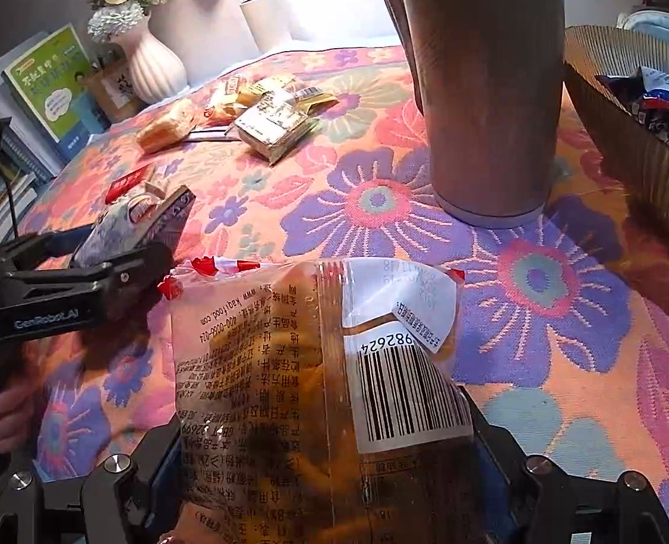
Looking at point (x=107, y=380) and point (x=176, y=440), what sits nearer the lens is point (x=176, y=440).
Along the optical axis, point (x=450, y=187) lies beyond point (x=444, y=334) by 7.5 cm.
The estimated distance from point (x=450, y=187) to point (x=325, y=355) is 12.3 cm.
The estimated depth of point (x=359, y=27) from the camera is 44.3 cm.
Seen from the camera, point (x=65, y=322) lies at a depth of 13.7 cm.
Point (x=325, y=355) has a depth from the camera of 8.7 cm.
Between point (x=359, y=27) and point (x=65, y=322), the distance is 51.4 cm.
